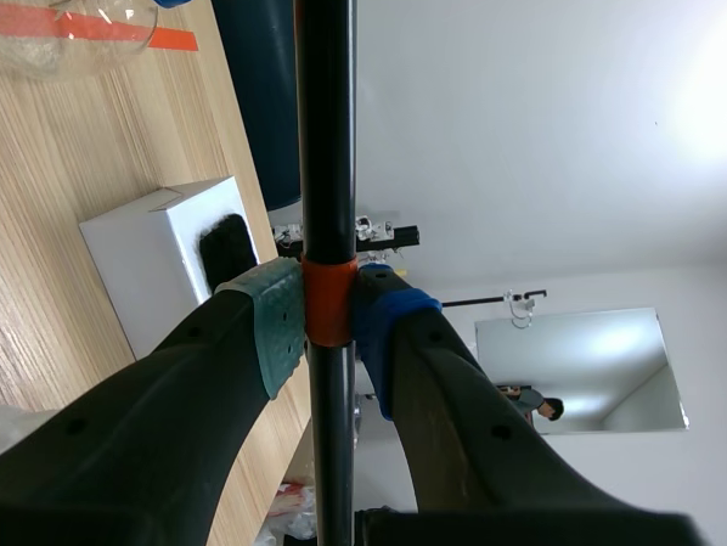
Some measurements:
In this image, the depth of the spot at pixel (550, 410) is roughly 2.39 m.
Between the spot at pixel (658, 79) and the spot at pixel (715, 203), the distance is 0.79 m.
Relative to the camera, the spot at pixel (715, 203) sits at a depth of 1.86 m.
From the viewpoint of this photo, the spot at pixel (388, 230) is 1.92 m away.
Out of the spot at pixel (669, 345) and the spot at pixel (642, 167), the one further from the camera is the spot at pixel (669, 345).
From where the picture was taken, the spot at pixel (658, 79) is about 1.36 m away.
The distance of the spot at pixel (388, 230) from the spot at pixel (642, 167) is about 0.97 m.
The camera is separated from the spot at pixel (39, 343) by 0.31 m.
